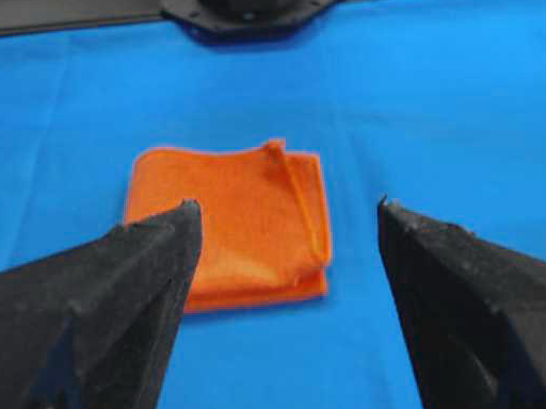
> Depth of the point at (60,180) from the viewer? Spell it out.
fifty-eight centimetres
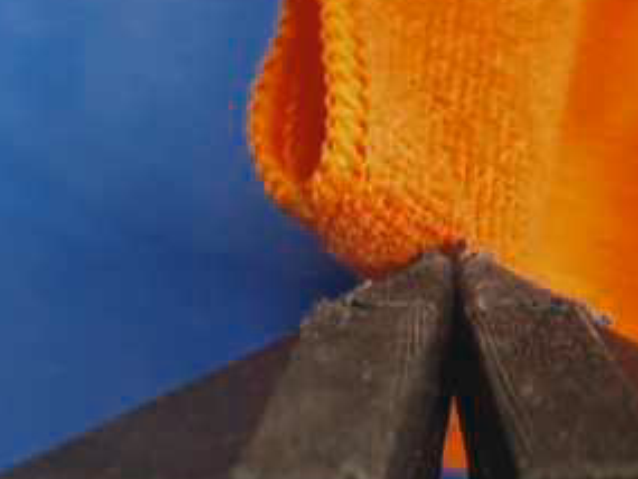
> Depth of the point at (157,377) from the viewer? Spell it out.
fifteen centimetres
